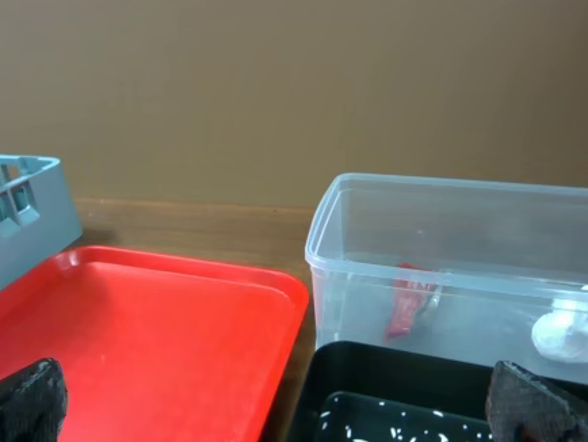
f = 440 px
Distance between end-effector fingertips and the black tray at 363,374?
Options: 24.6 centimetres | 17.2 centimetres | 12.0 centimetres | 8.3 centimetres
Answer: 24.6 centimetres
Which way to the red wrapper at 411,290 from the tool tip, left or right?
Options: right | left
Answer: right
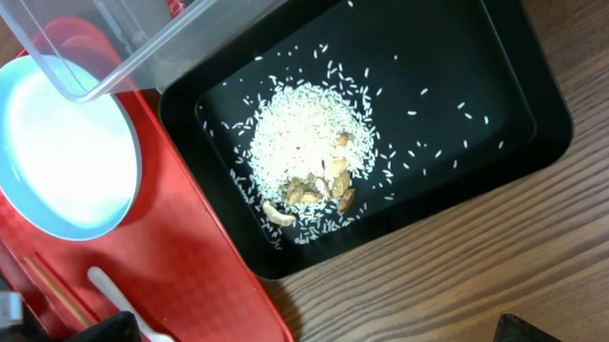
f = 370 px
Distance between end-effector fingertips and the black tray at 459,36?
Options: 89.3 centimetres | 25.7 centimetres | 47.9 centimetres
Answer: 25.7 centimetres
